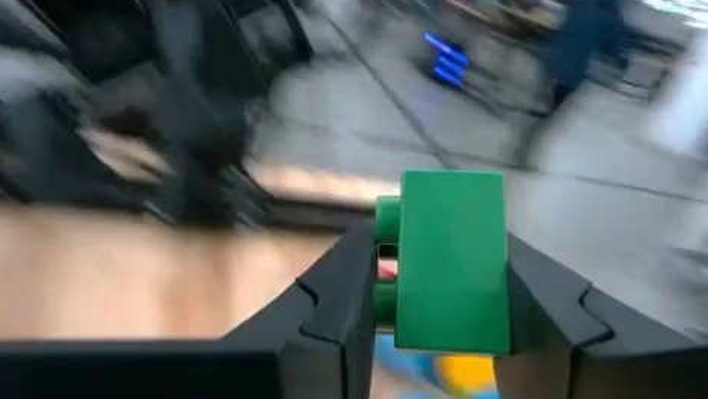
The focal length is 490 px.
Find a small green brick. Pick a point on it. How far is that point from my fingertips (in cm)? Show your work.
Where the fingertips would meet: pixel (429, 243), depth ≈ 10.9 cm
Small green brick: pixel (453, 254), depth ≈ 8.6 cm
Forward = object depth - fingertip depth = 8.6 - 10.9 = -2.3 cm
Right of the fingertips ≈ 0.2 cm
Down from the fingertips ≈ -0.2 cm
Total distance = sqrt(forward^2 + right^2 + down^2) = sqrt((-2.3)^2 + 0.2^2 + (-0.2)^2) = 2.3 cm
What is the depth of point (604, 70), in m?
4.86
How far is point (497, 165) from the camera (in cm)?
379.1
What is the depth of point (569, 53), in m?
4.79
